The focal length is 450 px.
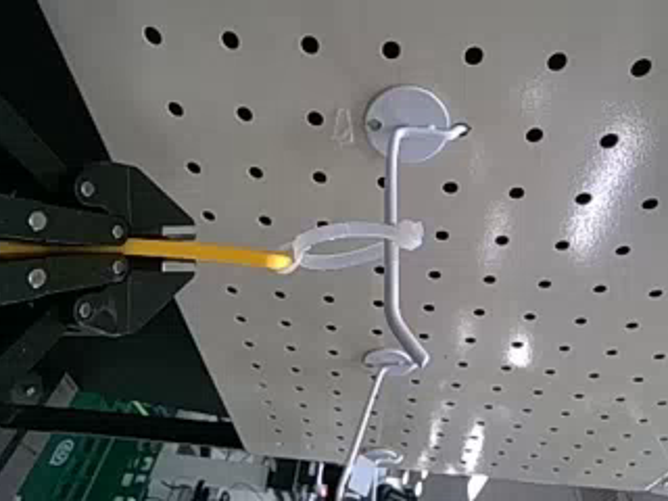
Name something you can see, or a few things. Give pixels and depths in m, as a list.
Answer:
- metal hook (393,193): 0.152 m
- pegboard (560,301): 0.239 m

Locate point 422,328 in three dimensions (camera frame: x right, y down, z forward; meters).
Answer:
(0.055, 0.048, 0.276)

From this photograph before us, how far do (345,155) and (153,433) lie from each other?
42.0 cm

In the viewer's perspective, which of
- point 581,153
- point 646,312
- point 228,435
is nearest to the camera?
point 581,153

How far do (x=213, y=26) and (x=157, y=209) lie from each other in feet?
0.237

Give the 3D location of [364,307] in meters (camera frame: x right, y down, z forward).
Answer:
(0.019, 0.034, 0.270)

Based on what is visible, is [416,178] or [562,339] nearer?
[416,178]

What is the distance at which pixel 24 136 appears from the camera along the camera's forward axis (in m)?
0.105

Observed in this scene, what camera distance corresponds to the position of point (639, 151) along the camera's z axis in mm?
169

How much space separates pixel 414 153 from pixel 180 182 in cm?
11.2

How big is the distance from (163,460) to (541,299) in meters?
2.246

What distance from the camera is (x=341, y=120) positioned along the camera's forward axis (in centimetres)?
18.2

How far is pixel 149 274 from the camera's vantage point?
0.455 feet

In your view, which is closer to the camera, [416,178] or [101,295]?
[101,295]

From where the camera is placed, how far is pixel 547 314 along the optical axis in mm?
248

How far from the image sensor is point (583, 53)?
0.484 ft

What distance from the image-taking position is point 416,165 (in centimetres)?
19.2

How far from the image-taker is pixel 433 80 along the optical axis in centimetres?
16.4
